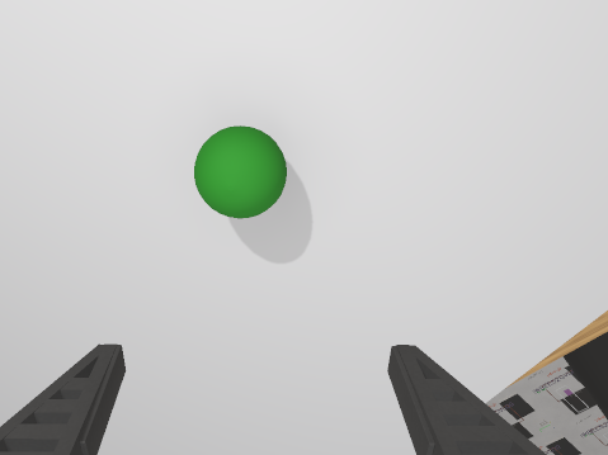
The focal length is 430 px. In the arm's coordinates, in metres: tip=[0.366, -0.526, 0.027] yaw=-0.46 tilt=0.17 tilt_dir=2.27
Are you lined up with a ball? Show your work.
Ball: at (240, 171)
Going straight down, the gripper lands at: (294, 185)
Error right in the picture ≈ -0.020 m
Error up in the picture ≈ 0.020 m
Picture right, in the arm's axes = (cos(yaw), sin(yaw)) = (cos(-0.46), sin(-0.46)) = (0.896, -0.444)
Picture up, in the arm's axes = (-sin(yaw), cos(yaw)) = (0.444, 0.896)
Move = error right · picture right + error up · picture up = -0.020 · (0.896, -0.444) + 0.020 · (0.444, 0.896) = (-0.009, 0.027) m
New position = tip + move = (0.366, -0.526) + (-0.009, 0.027) = (0.357, -0.499) m
Length of the move = √((-0.009)² + 0.027²) = 0.028 m
Lined up (within 0.02 m)? 0.028 ≥ 0.02, so no
